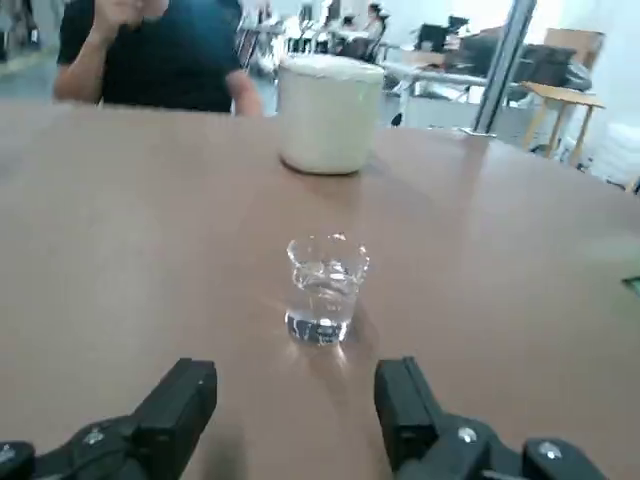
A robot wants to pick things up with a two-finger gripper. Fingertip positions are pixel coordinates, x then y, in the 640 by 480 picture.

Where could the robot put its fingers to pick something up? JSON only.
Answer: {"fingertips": [[270, 278], [374, 299]]}

